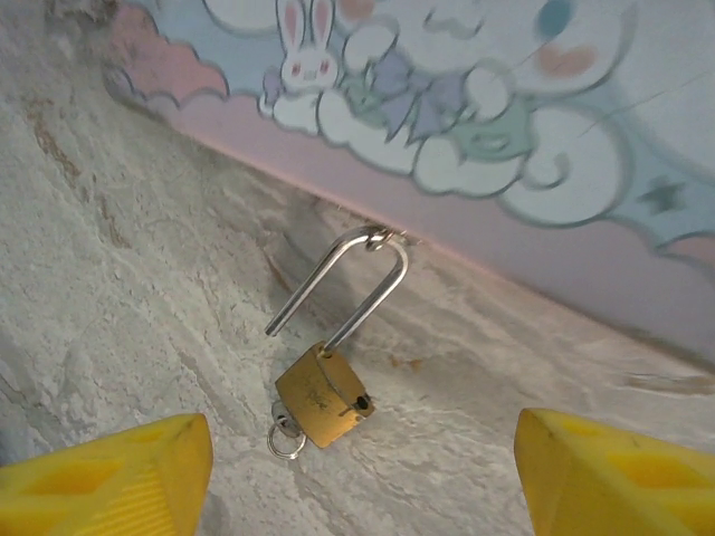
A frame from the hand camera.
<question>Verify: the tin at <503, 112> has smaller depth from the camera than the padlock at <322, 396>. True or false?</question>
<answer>true</answer>
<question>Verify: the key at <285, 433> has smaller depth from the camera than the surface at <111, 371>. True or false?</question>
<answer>true</answer>
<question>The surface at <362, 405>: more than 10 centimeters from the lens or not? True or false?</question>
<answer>true</answer>
